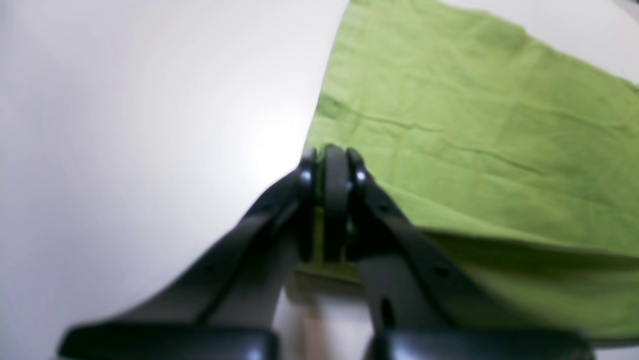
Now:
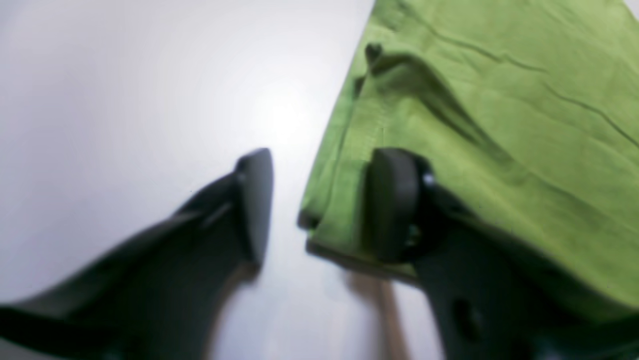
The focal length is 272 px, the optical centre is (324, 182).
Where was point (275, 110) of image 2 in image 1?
[257, 179]
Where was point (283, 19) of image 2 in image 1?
[259, 119]
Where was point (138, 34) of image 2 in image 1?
[167, 141]
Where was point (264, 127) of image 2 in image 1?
[251, 192]
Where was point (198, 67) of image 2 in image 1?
[206, 158]
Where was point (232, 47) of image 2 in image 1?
[227, 142]
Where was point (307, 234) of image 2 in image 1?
hidden
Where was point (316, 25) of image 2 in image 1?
[281, 120]
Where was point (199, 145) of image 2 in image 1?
[210, 208]
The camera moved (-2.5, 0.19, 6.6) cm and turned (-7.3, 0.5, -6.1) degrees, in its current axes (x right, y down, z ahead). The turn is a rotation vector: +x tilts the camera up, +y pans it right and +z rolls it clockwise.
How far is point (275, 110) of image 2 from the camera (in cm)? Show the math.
Match in image 1: (257, 179)
Lens distortion: small
Without the rotation = (257, 179) rotated by (7.3, -0.5, 6.1) degrees = (256, 137)
Parallax in y = 137 - 110 = 27 px
Pixels from centre = 137 - 182 = -45 px
Depth = (focal length * move down - pixels from centre * move ahead) / parallax = (272 * 0.19 - (-45) * 6.6) / 27 = (51.68 - (-297)) / 27 = 348.68 / 27 = 12.9 cm
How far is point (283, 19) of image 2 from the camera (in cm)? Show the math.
Match in image 1: (259, 119)
Lens distortion: small
Without the rotation = (259, 119) rotated by (7.3, -0.5, 6.1) degrees = (263, 74)
Parallax in y = 74 - 19 = 55 px
Pixels from centre = 74 - 182 = -108 px
Depth = (focal length * move down - pixels from centre * move ahead) / parallax = (272 * 0.19 - (-108) * 6.6) / 55 = (51.68 - (-712.8)) / 55 = 764.48 / 55 = 13.9 cm
